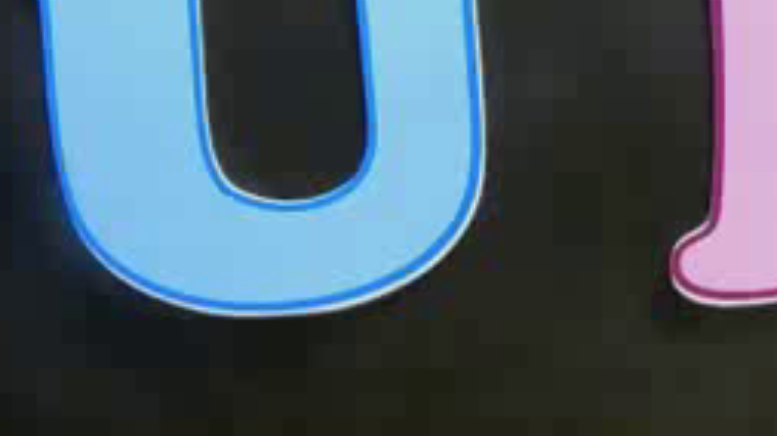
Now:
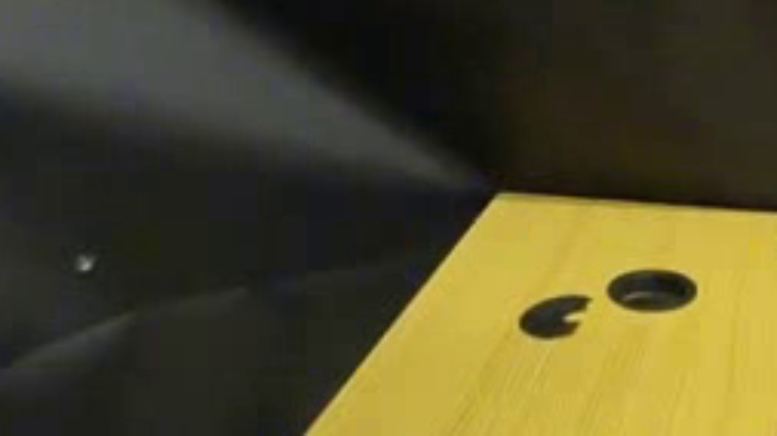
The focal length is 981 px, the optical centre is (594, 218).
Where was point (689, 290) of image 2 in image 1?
out of view
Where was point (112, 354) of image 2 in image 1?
out of view
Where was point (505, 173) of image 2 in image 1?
out of view
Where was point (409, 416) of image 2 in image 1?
out of view
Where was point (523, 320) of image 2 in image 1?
out of view
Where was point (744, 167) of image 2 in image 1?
out of view
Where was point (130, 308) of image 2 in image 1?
out of view
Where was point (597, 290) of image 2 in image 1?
out of view
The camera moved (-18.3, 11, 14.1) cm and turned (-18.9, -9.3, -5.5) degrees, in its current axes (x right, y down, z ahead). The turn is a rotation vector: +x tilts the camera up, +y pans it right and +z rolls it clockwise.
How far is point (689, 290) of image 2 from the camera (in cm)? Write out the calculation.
Match in image 1: out of view, so can't triangulate
Estimated depth ~ 59.2 cm
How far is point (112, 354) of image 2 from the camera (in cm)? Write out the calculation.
Match in image 1: out of view, so can't triangulate
Estimated depth ~ 65.2 cm
